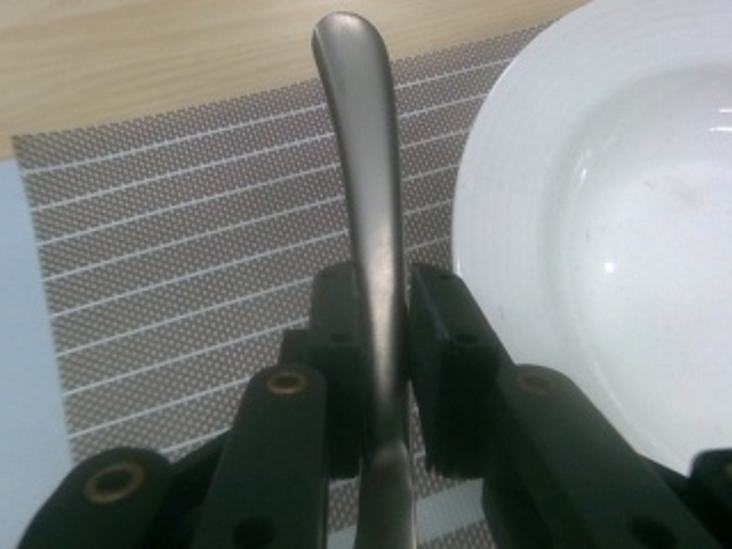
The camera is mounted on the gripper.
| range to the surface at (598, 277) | 16.7 centimeters. |
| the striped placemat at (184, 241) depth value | 16.2 centimeters. |
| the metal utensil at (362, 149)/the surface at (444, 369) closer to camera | The surface at (444, 369). |
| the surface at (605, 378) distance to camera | 15.5 centimeters. |
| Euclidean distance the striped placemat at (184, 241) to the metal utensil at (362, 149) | 8.8 centimeters. |
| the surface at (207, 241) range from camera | 16.3 centimeters. |
